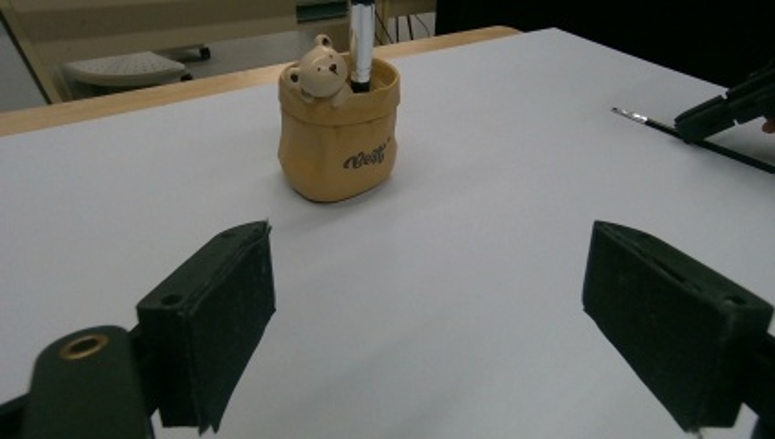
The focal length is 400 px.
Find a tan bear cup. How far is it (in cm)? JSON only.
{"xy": [337, 149], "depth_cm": 25.1}
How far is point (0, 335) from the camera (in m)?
0.191
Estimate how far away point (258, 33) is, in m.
1.414
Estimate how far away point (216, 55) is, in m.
2.029
